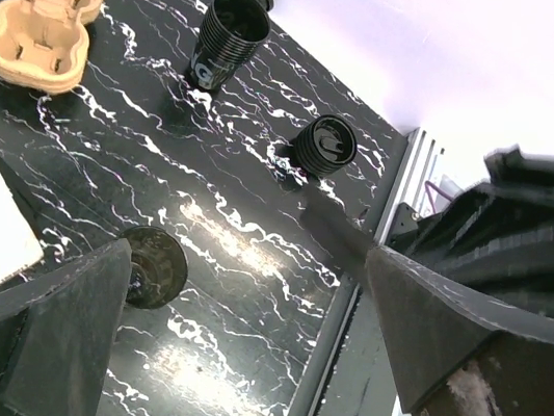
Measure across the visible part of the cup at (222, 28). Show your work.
Physical size ≈ 8.2 cm
Edges: (204, 14), (254, 53)
Size in the image = √((254 - 204)² + (53 - 14)²) = 63 px
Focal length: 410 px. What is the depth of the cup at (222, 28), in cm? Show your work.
Depth = focal length · physical size / size in the image = 410 · 8.2 / 63 = 53.4 cm
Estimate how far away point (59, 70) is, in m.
0.511
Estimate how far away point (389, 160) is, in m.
0.802
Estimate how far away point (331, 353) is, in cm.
60.0
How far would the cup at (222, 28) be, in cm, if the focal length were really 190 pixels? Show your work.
Depth = focal length · physical size / size in the image = 190 · 8.2 / 63 = 24.7 cm
